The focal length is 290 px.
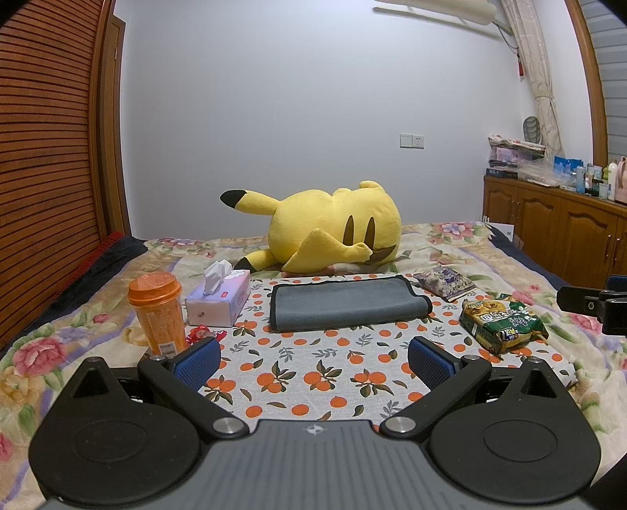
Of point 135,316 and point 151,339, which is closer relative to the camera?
point 151,339

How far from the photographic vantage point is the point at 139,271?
2.448 ft

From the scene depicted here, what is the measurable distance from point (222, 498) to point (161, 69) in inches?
88.29

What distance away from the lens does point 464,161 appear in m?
1.786

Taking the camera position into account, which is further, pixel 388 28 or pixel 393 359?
pixel 388 28

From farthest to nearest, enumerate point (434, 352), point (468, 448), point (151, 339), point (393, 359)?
point (393, 359) > point (151, 339) > point (434, 352) > point (468, 448)

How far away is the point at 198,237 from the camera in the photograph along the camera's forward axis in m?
1.881

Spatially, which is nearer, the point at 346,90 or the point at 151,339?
the point at 151,339

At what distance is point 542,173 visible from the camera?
125.1cm

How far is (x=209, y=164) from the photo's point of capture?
1713mm

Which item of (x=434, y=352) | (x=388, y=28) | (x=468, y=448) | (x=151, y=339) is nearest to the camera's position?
(x=468, y=448)

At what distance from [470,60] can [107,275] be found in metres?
2.478

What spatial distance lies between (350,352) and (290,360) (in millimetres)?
93

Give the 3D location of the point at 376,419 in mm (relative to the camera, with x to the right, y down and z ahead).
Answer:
(70, 174, 306)

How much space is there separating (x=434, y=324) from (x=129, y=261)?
878 mm

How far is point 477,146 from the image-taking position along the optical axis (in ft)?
5.721

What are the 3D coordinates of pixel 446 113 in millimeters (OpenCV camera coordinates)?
(899, -1097, 1662)

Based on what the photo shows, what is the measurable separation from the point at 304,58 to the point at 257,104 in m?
0.437

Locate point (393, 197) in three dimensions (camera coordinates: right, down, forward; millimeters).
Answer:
(515, -493, 1870)

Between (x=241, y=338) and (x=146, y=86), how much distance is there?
6.553ft

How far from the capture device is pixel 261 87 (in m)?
1.557

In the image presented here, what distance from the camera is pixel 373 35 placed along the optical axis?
4.763ft

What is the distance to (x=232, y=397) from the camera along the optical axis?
1.136ft
